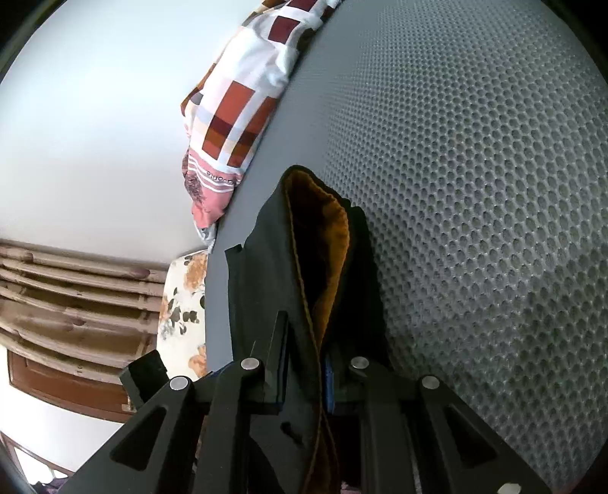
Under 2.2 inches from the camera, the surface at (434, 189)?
No.
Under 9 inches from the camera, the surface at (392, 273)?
Yes.
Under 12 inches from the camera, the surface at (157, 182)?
No.
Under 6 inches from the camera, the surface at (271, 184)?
No.
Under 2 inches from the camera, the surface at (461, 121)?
No.
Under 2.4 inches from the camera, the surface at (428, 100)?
No.
